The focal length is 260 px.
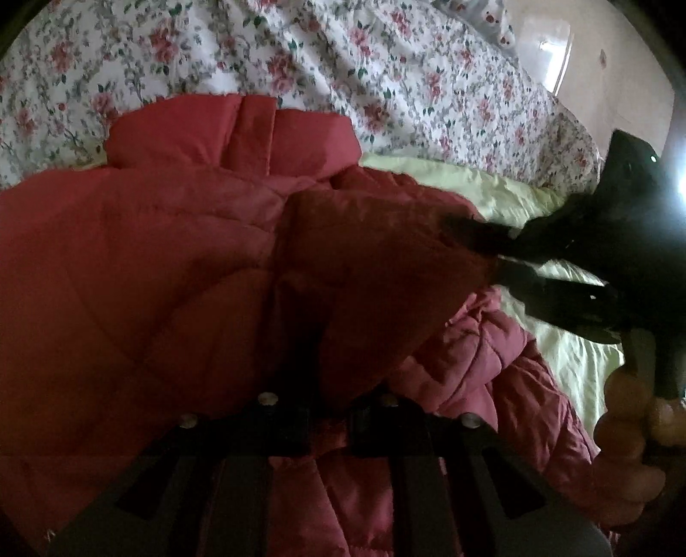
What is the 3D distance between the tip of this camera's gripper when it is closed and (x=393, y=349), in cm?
5.0

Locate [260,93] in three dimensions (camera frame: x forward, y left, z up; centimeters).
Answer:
(24.5, 8.2, 21.8)

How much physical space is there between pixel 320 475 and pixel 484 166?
0.561m

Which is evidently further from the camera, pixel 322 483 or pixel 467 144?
pixel 467 144

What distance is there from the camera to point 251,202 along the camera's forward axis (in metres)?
0.146

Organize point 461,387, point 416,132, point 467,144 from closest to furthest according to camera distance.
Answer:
point 461,387 < point 416,132 < point 467,144

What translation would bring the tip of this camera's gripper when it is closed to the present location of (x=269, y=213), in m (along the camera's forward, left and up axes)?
(0.017, 0.035, 0.073)

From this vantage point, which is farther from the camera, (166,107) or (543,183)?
(543,183)

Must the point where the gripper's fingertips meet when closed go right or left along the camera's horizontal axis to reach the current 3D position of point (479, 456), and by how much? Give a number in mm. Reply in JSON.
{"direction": "right", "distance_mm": 39}

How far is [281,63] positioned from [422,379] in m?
0.330

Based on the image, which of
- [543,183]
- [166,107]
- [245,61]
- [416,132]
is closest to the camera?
[166,107]

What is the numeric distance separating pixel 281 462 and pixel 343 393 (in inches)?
2.27

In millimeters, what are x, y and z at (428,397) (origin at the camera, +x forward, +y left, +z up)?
(123, -51, -62)

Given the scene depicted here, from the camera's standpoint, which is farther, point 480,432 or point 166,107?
point 166,107

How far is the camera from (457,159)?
1.307 feet

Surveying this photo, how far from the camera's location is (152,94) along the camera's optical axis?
191 mm

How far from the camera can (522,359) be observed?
16.9cm

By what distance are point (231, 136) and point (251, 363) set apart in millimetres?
200

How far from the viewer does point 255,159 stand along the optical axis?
0.203 metres

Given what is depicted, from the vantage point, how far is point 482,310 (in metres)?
0.187

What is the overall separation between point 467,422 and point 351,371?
0.143ft

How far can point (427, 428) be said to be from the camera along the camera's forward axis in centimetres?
6.5

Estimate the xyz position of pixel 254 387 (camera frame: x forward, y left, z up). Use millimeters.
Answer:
(95, 30, -42)

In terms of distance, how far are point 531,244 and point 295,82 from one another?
0.298 metres

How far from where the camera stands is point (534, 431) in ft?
0.403

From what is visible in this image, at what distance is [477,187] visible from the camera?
0.395m

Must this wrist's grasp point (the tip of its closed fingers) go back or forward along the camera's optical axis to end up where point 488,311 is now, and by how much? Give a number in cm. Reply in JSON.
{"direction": "forward", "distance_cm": 5.7}
